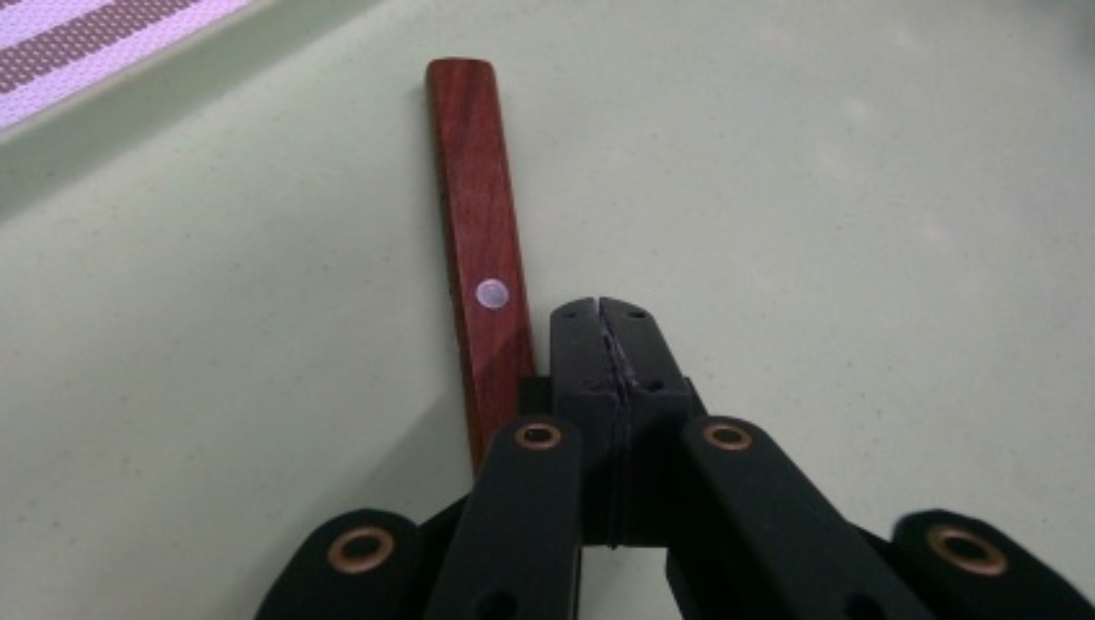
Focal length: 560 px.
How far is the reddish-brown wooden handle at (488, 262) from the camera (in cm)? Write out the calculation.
Actual size ≈ 1.5 cm
Edge pixels: (451, 267), (520, 258)
Size in pixels = √((520 - 451)² + (267 - 258)²) = 70 px
Distance from the camera = focal length · actual size / size in pixels = 560 · 1.5 / 70 = 12.0 cm
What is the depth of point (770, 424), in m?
0.12
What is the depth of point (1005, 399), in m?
0.13
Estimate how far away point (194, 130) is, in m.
0.12
